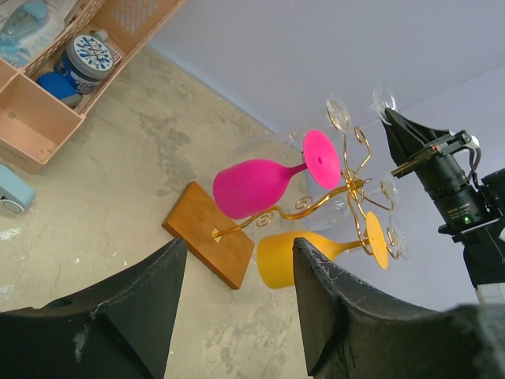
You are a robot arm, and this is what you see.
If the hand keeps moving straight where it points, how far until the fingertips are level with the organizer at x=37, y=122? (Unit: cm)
Measured along the approach axis, the fingertips are short of the organizer at x=37, y=122 by 27.5 cm.

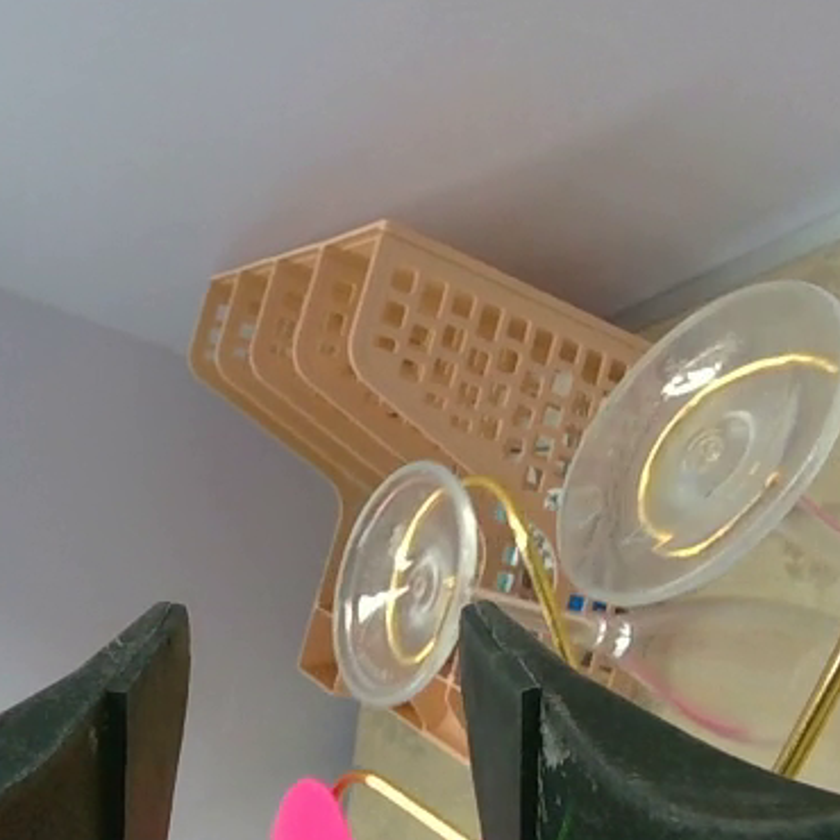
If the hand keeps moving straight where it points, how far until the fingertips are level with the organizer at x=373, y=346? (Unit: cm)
Measured along the approach axis, the fingertips are short of the organizer at x=373, y=346 by 30.2 cm.

